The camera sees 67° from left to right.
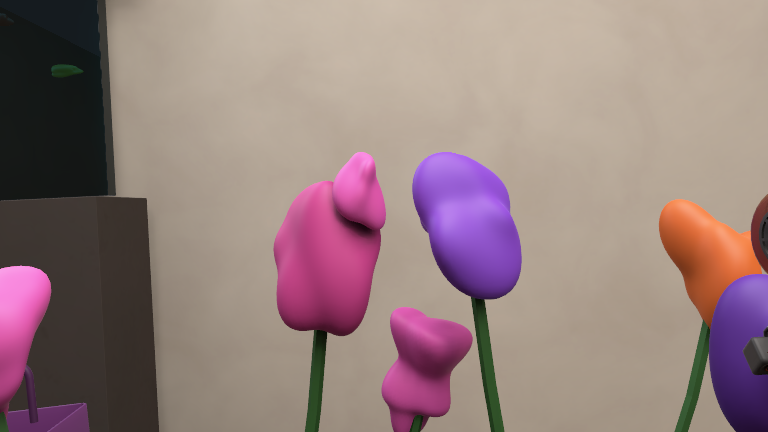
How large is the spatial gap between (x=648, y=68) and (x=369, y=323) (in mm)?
1170

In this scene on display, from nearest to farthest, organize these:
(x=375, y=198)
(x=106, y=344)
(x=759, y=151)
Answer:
(x=375, y=198)
(x=106, y=344)
(x=759, y=151)

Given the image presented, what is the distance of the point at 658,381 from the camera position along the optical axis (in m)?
1.79

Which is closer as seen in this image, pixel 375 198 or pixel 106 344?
pixel 375 198

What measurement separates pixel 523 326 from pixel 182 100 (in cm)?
128.3

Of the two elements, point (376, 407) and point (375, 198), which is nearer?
point (375, 198)

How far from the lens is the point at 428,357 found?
2.387 ft

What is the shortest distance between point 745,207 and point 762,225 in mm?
1634

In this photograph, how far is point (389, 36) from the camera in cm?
179.7

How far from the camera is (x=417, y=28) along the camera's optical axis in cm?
179.5

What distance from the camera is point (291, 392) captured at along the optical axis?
1822mm

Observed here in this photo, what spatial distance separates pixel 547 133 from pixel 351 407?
3.456 feet

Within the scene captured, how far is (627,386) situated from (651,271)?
36.5 cm

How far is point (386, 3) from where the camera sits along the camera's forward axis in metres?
1.80

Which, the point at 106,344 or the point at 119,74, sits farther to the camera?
the point at 119,74

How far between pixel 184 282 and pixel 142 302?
0.15 m

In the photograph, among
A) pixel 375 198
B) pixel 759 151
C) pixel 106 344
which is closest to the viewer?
pixel 375 198

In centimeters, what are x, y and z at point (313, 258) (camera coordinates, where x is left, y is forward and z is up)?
(7.7, 63.2, -4.7)

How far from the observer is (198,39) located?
1812mm

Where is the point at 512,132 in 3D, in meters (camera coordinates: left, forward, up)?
(-0.399, 1.792, 0.259)

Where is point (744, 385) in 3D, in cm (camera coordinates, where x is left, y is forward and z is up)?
(-35.6, 57.0, -16.7)

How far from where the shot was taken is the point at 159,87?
1818mm

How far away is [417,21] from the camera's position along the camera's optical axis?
179.4 cm
